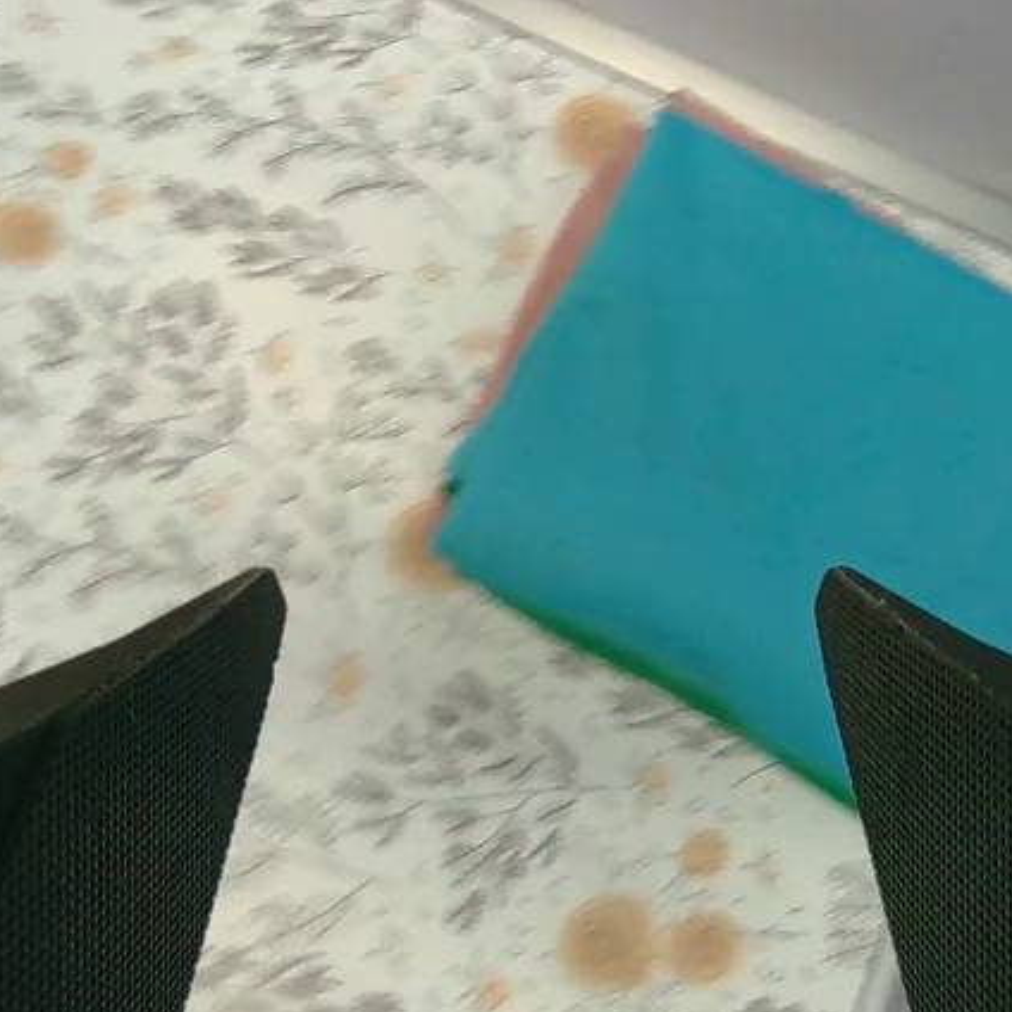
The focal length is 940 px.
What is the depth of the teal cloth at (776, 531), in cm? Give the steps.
Real size ~ 19.5 cm
Edge pixels: (685, 689), (937, 256)
Size in the image = sqrt((937 - 685)**2 + (689 - 256)**2) = 501 px
Depth = focal length * real size / size in the image = 940 * 19.5 / 501 = 36.6 cm
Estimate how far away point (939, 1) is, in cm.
36.1
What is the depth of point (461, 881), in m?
0.387
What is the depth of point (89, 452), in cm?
39.2
